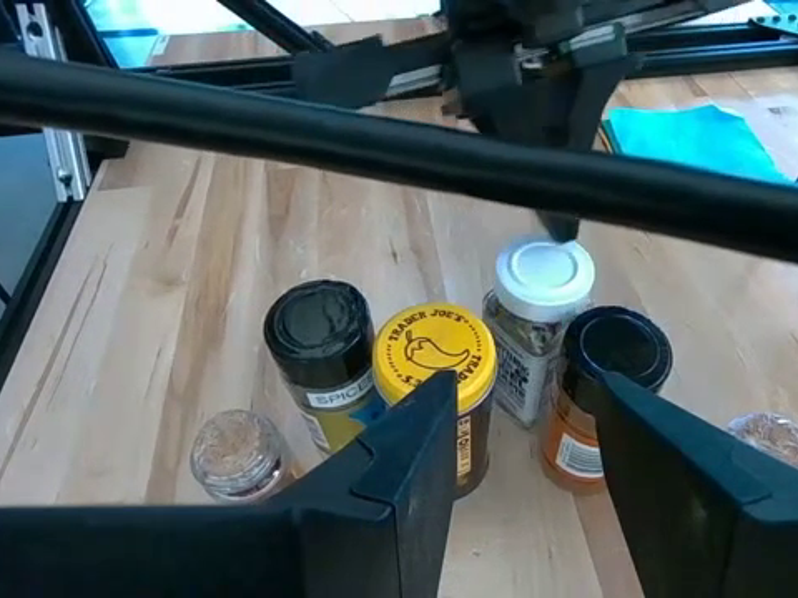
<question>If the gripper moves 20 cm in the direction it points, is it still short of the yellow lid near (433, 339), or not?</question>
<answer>No.</answer>
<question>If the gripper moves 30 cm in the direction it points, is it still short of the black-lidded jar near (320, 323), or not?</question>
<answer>No.</answer>
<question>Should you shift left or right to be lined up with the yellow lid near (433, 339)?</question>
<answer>Left.</answer>
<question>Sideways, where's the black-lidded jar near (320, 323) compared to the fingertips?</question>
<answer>Left: 3 in.</answer>
